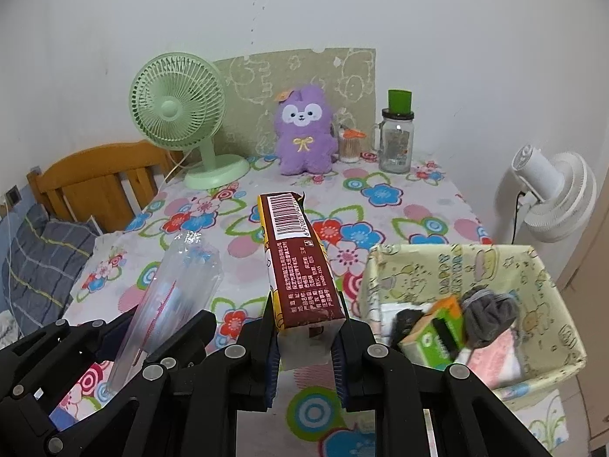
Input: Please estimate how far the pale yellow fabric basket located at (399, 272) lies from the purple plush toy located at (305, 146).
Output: About 39.6 cm.
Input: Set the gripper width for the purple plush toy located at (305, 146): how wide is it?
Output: About 12.7 cm.
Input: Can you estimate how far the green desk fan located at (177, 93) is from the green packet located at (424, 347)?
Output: About 53.7 cm.
